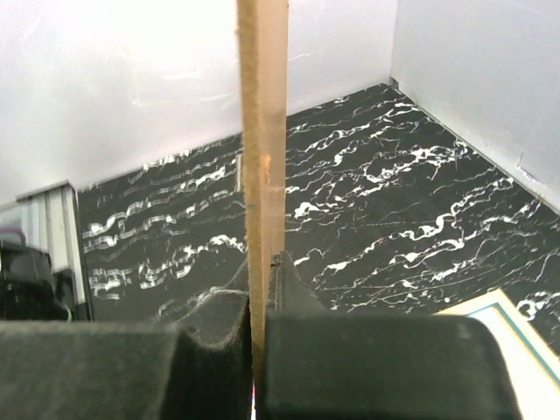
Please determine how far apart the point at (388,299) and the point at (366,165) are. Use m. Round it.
0.27 metres
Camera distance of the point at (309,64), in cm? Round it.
79 centimetres
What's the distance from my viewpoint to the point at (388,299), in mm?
515 millimetres
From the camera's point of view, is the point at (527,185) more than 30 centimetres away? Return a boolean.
True
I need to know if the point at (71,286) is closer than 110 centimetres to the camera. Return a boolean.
True
